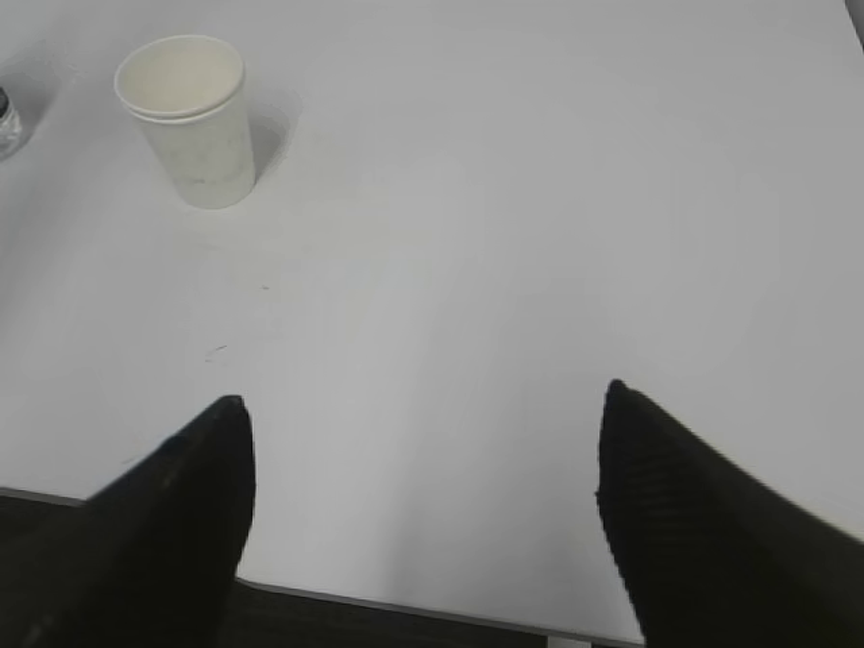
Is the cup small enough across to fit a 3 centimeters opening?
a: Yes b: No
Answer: b
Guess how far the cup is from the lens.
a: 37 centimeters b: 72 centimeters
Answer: a
